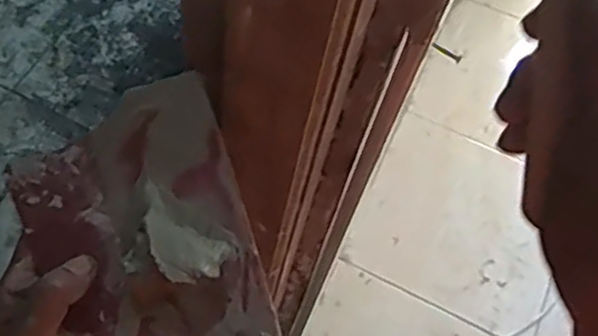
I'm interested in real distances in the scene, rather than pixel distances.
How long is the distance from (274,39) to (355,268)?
51.88 inches

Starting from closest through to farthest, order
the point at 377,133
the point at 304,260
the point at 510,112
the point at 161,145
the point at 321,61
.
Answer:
the point at 510,112 < the point at 321,61 < the point at 161,145 < the point at 377,133 < the point at 304,260

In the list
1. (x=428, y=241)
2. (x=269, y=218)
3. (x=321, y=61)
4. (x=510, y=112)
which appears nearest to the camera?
(x=510, y=112)

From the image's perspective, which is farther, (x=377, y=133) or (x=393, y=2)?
(x=377, y=133)

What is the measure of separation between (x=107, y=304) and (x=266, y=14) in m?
0.20

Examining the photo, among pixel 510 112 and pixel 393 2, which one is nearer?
pixel 510 112

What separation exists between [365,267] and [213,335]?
1329mm

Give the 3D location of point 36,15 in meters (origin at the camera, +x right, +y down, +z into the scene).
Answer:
(-0.736, -0.427, 1.830)

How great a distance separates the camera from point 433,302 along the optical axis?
5.391ft

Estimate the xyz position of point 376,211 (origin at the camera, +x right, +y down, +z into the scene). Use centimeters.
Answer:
(18.5, 10.5, 171.4)

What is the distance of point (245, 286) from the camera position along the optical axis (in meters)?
0.40

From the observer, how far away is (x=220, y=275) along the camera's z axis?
0.40m

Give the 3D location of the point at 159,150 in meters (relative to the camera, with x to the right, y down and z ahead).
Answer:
(-0.085, -0.011, 0.412)

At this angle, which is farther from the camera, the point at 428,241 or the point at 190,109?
the point at 428,241

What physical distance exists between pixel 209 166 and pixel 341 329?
1.24 m

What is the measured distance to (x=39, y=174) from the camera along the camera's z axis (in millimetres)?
408

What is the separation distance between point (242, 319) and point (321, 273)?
1.070 ft

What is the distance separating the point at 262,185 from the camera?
0.51m

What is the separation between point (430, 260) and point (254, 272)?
4.294ft

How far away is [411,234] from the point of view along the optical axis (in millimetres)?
1683

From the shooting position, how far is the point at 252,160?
477mm

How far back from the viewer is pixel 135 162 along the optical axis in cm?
41.4

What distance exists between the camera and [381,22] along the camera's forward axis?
1.290 ft
